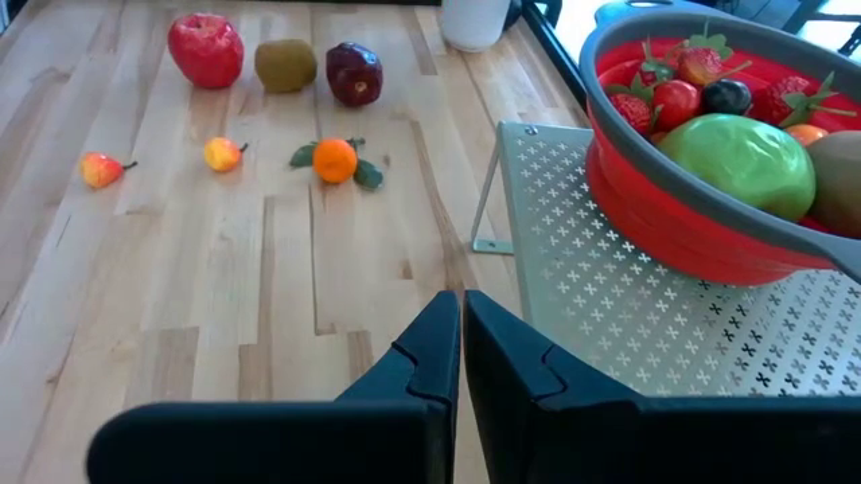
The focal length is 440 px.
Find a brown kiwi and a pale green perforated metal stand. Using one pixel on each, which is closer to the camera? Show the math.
Brown kiwi: at (287, 66), depth ≈ 49.0 cm
Pale green perforated metal stand: at (591, 296), depth ≈ 23.5 cm
Depths: 23.5 < 49.0
Answer: pale green perforated metal stand
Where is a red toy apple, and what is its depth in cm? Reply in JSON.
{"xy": [203, 50], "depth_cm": 47.6}
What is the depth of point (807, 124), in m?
0.26
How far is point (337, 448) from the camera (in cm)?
3.5
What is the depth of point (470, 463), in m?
0.30
